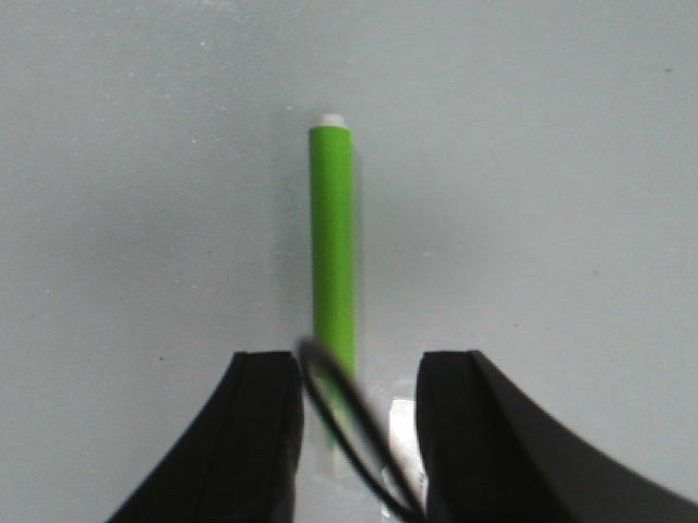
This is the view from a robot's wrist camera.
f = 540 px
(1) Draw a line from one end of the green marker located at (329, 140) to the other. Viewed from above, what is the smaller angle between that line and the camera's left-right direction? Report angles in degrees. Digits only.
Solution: 89
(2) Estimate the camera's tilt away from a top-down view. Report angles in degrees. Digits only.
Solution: 0
